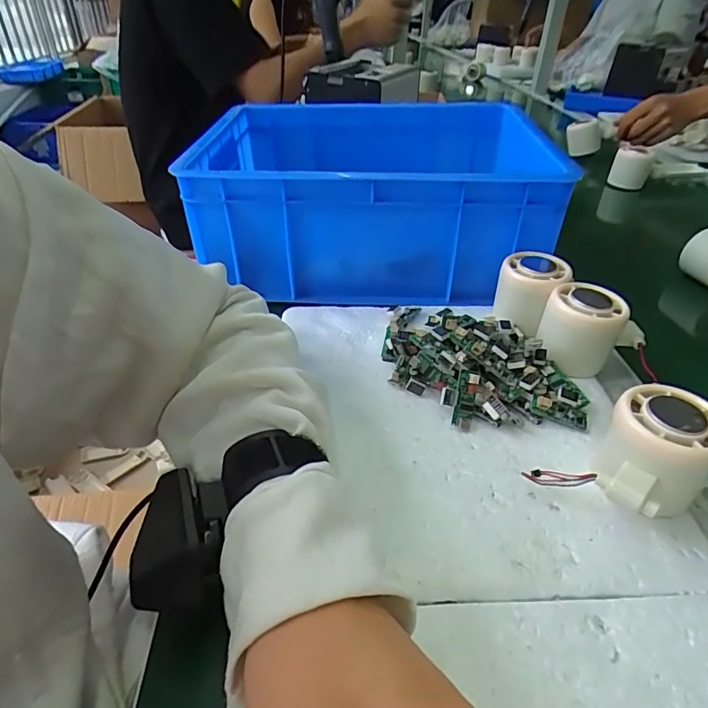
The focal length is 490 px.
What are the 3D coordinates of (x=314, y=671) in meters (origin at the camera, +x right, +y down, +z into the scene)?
(-0.012, 0.097, 0.148)

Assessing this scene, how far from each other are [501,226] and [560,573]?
0.929 feet

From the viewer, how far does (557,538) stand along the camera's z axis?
0.863 feet

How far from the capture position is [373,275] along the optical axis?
45.4cm

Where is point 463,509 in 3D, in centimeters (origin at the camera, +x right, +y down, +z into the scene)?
(6.2, 8.9, 27.7)

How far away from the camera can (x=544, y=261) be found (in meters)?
0.405

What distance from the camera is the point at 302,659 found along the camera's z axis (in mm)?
150

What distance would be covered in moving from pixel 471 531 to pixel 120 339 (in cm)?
21.3

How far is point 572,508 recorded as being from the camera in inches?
11.03

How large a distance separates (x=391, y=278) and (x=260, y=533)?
0.312 metres

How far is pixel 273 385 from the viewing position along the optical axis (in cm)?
25.8

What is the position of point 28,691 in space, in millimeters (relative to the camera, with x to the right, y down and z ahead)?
(-157, 163, 234)

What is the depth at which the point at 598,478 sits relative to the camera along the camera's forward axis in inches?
10.31

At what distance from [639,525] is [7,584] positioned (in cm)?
31.2

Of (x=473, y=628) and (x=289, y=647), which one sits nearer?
(x=289, y=647)

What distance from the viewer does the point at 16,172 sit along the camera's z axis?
20.0 cm

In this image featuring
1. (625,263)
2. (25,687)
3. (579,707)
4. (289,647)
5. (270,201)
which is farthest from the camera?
(625,263)

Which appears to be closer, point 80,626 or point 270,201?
point 80,626

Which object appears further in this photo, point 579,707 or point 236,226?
point 236,226

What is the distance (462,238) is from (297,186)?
0.161 m

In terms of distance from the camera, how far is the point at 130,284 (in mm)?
239

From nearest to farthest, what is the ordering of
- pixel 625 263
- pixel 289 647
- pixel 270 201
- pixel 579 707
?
pixel 289 647, pixel 579 707, pixel 270 201, pixel 625 263

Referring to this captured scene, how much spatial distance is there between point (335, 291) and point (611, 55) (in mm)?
1252
